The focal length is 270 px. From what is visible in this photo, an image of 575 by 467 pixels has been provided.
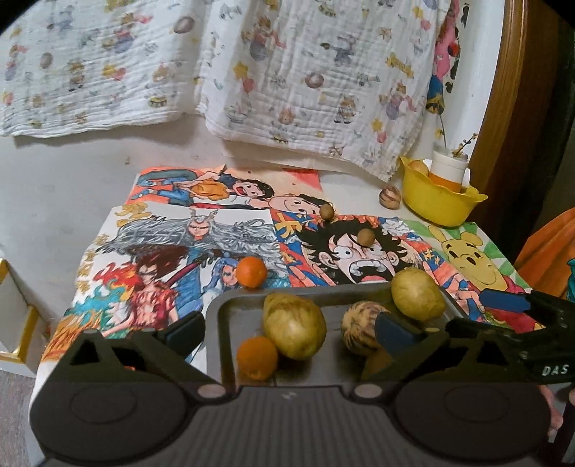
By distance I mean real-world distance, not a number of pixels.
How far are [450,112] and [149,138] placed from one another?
28.02 inches

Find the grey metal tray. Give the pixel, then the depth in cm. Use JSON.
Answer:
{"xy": [230, 323], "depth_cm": 24.3}

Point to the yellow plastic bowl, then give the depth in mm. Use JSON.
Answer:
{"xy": [438, 205], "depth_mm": 481}

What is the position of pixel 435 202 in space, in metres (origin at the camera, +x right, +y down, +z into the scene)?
(0.297, -0.094, 0.482)

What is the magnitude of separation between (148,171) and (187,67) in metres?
0.218

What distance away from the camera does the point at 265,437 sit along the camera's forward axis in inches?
1.71

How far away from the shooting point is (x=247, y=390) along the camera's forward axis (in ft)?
0.192

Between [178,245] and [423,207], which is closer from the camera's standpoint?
[178,245]

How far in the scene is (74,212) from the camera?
476 millimetres

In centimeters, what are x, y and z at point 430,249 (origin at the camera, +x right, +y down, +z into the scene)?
(23.7, 0.2, 40.7)

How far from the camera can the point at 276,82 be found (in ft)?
1.345

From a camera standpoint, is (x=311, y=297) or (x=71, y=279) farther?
(x=71, y=279)

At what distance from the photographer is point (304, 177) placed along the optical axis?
55.9 centimetres

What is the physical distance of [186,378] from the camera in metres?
0.063

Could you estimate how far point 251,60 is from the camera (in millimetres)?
358

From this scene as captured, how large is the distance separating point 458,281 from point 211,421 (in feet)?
1.303

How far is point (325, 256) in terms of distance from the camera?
36.5cm

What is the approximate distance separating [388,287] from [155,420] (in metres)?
0.307

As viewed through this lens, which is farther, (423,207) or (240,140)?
(423,207)
